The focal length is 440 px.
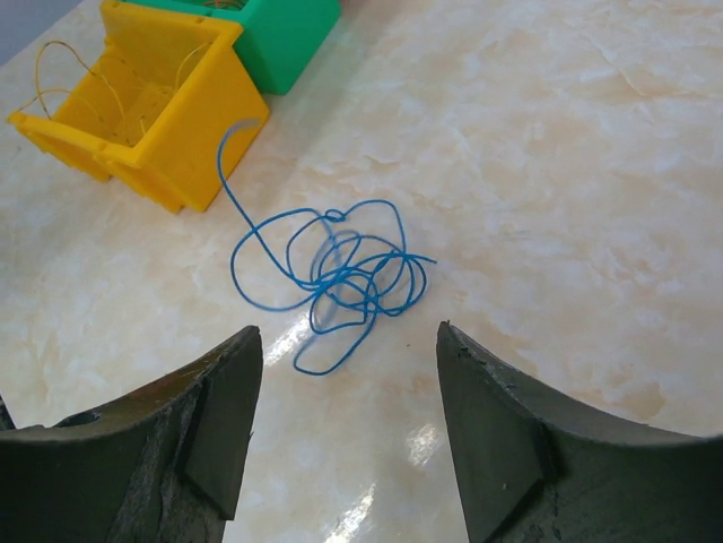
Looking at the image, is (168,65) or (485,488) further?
(168,65)

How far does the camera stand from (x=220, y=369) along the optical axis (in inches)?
4.04

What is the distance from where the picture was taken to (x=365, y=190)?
312 millimetres

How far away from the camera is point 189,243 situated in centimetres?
33.0

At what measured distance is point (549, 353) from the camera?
0.24 m

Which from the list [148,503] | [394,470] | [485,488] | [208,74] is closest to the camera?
[148,503]

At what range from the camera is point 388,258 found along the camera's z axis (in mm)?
286

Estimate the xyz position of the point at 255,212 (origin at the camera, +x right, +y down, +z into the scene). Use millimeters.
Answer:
(-78, -47, 327)

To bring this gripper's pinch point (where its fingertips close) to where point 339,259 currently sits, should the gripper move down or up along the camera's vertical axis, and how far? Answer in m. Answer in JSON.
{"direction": "up", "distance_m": 0.030}

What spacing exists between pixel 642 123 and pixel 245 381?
0.30 meters

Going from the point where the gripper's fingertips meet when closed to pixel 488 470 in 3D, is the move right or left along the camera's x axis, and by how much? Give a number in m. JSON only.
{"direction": "right", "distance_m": 0.031}

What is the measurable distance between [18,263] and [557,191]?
0.42 metres

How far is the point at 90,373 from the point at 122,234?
0.11m

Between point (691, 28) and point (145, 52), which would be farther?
point (145, 52)

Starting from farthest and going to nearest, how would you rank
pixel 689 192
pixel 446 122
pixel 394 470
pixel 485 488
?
pixel 446 122 → pixel 689 192 → pixel 394 470 → pixel 485 488

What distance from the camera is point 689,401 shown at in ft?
0.71

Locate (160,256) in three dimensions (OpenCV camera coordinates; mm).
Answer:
(-151, -14, 331)

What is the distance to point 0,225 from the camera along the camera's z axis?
15.28 inches

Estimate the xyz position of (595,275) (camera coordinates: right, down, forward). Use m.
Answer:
(0.134, 0.000, 0.251)

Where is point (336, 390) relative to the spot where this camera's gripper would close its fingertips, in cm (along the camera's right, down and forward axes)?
(-1.1, 4.8, 11.1)

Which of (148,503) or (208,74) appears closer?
(148,503)

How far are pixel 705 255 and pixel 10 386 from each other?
45.8cm

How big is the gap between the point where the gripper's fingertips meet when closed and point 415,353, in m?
0.12

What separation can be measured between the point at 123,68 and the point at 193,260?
0.20 meters

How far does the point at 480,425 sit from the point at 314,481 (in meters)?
0.17

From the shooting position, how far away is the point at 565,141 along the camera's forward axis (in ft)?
0.95

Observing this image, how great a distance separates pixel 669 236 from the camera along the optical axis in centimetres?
25.0
